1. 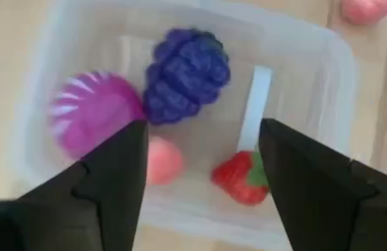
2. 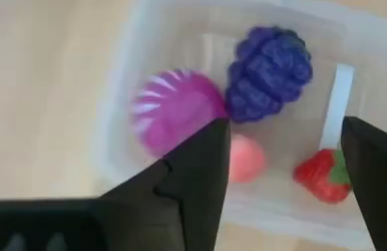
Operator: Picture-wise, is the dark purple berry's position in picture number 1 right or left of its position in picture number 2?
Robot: left
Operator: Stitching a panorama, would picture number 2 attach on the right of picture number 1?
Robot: no
